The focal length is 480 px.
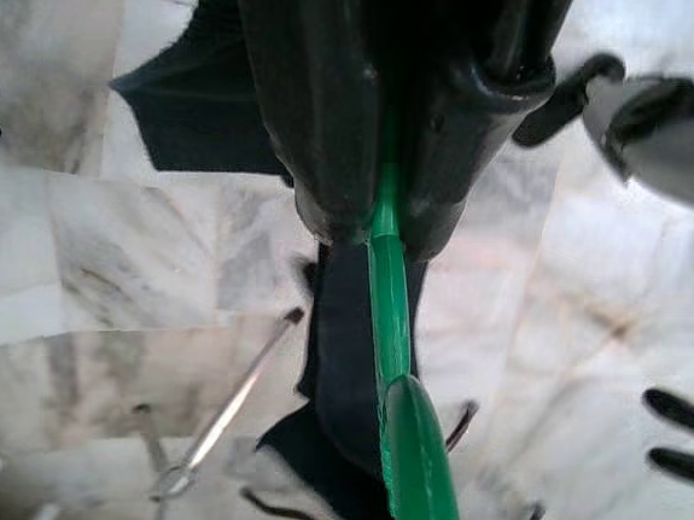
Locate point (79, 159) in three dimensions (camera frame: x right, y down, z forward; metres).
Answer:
(-0.479, -0.179, 0.861)

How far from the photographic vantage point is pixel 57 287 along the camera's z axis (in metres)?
0.97

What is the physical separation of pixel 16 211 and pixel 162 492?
58.7 centimetres

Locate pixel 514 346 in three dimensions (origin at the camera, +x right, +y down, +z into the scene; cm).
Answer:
(35.4, 18.5, 100.2)

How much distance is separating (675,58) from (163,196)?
0.89 metres

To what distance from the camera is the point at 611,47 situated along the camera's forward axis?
2.441ft

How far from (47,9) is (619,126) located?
2.743ft

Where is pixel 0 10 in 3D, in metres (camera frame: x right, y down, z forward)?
(-0.545, -0.394, 0.764)

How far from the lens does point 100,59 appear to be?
0.79m

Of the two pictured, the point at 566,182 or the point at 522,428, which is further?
the point at 522,428

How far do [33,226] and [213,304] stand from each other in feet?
1.21

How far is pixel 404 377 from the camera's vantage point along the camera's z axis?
0.07 meters

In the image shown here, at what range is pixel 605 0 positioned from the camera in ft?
2.35

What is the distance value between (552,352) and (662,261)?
279 mm

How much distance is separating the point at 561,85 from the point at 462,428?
0.71 meters

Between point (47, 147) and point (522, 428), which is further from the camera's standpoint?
point (522, 428)

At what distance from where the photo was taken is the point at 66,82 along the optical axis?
2.639 feet

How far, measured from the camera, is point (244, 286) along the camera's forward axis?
95.6 cm

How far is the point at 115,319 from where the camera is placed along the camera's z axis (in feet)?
3.27

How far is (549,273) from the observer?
931 millimetres
